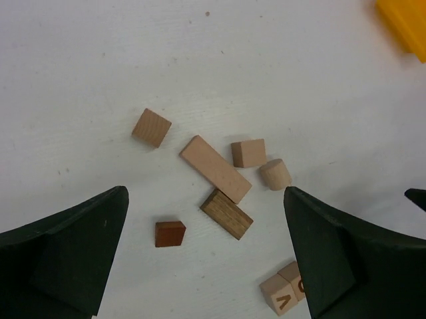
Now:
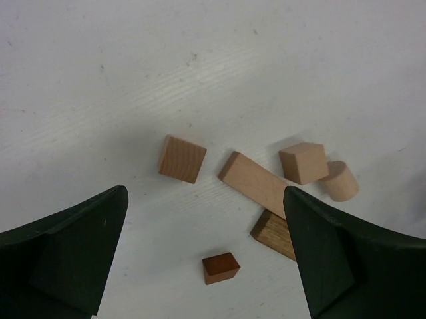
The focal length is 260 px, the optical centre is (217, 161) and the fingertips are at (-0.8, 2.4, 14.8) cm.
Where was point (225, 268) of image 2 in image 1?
[174, 235]
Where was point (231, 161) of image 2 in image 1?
[192, 142]
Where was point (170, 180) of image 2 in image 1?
[139, 143]
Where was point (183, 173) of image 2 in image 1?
[151, 136]
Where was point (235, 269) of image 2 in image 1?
[183, 237]
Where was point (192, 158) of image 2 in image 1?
[160, 126]
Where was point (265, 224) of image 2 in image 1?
[212, 199]
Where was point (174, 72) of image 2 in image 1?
[157, 69]
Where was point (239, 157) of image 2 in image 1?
[199, 140]
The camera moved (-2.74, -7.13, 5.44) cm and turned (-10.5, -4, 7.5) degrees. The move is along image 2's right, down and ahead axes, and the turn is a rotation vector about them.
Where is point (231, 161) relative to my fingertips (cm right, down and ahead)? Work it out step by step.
Same point in image 1: (192, 142)
Lens distortion: small
Without the rotation = (192, 142) rotated by (10.5, 4, -7.5) degrees = (204, 96)
Disparity in y = 96 − 161 = -65 px
Pixels from centre = 96 − 161 = -65 px
Depth = (focal length × move down − pixels from centre × move ahead) ÷ disparity = (260 × (-7.13) − (-65) × 5.44) ÷ (-65) = (-1853.8 − (-353.6)) ÷ (-65) = -1500.2 ÷ (-65) = 23.1 cm
Right of the camera = (x − centre x) × depth ÷ focal length = (231 − 217) × 23.1 ÷ 260 = 1.2 cm
Down from the camera = (y − centre y) × depth ÷ focal length = (161 − 161) × 23.1 ÷ 260 = 0.0 cm
From the fingertips = (right, down, depth) − fingertips = (1.2, 0.0, 23.1) − (-0.8, 2.4, 14.8) = (2.0, -2.4, 8.3) cm
If I closed now, would that point be between the fingertips? no
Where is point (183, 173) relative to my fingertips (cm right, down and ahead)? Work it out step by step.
Same point in image 1: (151, 136)
Lens distortion: small
Without the rotation = (151, 136) rotated by (10.5, 4, -7.5) degrees = (162, 95)
Disparity in y = 95 − 173 = -78 px
Pixels from centre = 95 − 161 = -66 px
Depth = (focal length × move down − pixels from centre × move ahead) ÷ disparity = (260 × (-7.13) − (-66) × 5.44) ÷ (-78) = (-1853.8 − (-359.04)) ÷ (-78) = -1494.76 ÷ (-78) = 19.2 cm
Right of the camera = (x − centre x) × depth ÷ focal length = (183 − 217) × 19.2 ÷ 260 = -2.5 cm
Down from the camera = (y − centre y) × depth ÷ focal length = (173 − 161) × 19.2 ÷ 260 = 0.9 cm
From the fingertips = (right, down, depth) − fingertips = (-2.5, 0.9, 19.2) − (-0.8, 2.4, 14.8) = (-1.7, -1.5, 4.4) cm
If I closed now, would that point be between the fingertips? no
